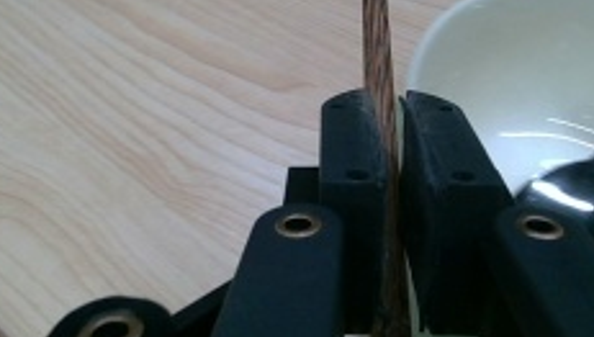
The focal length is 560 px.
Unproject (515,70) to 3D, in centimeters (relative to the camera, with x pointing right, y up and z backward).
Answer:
(7.9, 3.5, -19.5)

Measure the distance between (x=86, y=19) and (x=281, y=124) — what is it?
133 mm

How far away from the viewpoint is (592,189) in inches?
6.74

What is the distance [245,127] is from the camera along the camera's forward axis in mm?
245

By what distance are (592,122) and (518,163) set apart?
0.032 m

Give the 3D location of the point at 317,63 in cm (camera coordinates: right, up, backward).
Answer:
(1.0, 5.1, -26.7)

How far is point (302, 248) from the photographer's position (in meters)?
0.069

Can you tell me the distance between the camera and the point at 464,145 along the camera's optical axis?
8.6 cm

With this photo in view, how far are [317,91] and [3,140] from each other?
0.452ft

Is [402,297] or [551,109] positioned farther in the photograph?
[551,109]

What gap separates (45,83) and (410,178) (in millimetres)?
230

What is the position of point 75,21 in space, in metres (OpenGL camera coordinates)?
(-0.116, 0.078, -0.299)

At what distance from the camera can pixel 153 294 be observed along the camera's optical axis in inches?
7.94

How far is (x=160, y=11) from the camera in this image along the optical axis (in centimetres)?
29.9

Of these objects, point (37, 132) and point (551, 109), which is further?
point (37, 132)

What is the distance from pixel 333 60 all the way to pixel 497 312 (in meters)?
0.206

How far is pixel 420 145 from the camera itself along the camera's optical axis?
8.8 cm

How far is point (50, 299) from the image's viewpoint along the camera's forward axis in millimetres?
204

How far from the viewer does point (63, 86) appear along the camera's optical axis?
0.269 m

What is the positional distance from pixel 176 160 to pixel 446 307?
0.173 metres

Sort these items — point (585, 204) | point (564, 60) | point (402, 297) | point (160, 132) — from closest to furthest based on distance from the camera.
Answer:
point (402, 297) < point (585, 204) < point (564, 60) < point (160, 132)

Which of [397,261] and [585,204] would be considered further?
[585,204]

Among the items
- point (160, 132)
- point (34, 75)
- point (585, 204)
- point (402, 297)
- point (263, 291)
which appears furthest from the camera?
point (34, 75)
